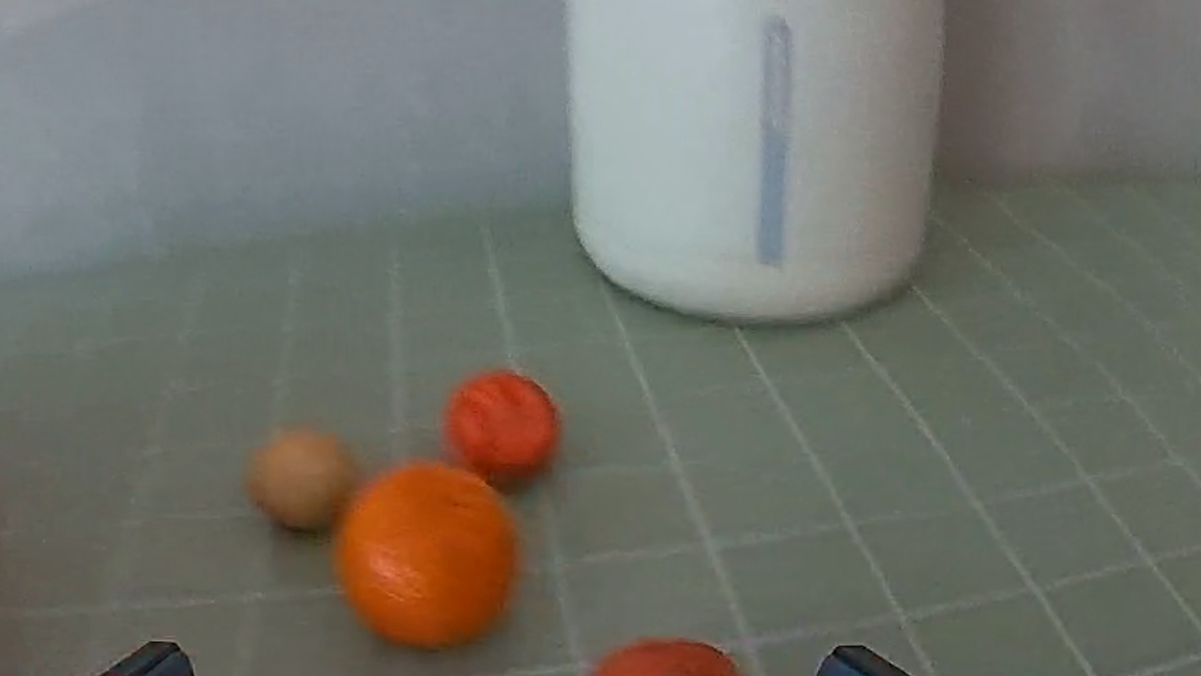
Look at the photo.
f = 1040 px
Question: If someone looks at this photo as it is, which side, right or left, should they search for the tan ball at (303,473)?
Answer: Left.

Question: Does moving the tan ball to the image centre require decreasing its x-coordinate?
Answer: No.

